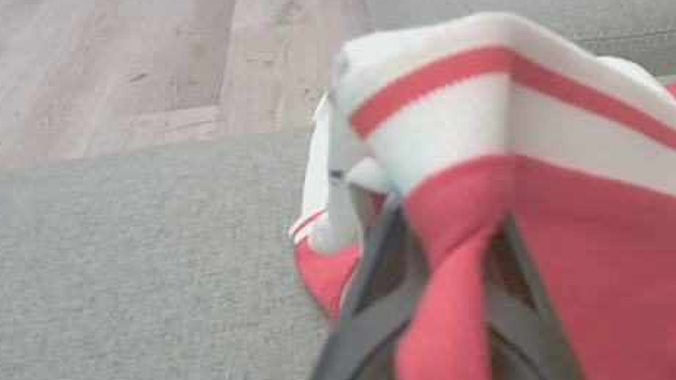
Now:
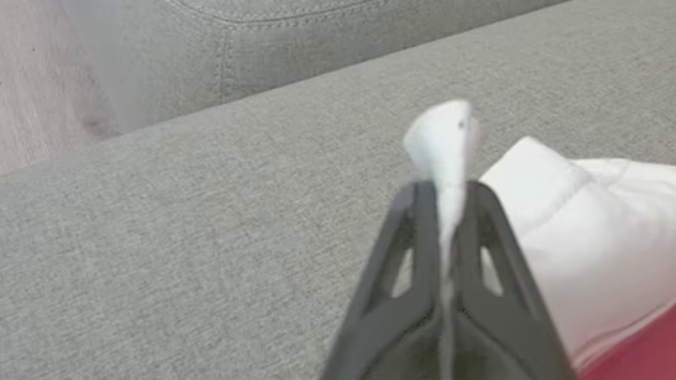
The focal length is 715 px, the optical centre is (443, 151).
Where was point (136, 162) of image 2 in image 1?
hidden
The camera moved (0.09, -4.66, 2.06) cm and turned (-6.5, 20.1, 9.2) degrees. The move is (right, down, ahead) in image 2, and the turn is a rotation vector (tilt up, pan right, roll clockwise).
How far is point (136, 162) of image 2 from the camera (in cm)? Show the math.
Match in image 1: hidden, so can't triangulate
Depth ≈ 29.5 cm
